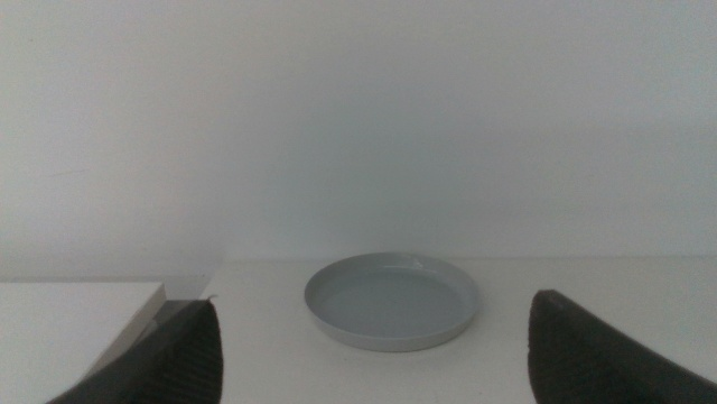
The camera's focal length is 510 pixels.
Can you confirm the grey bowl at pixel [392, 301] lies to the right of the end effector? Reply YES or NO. YES
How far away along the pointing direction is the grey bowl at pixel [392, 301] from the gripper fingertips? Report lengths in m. 0.376 metres
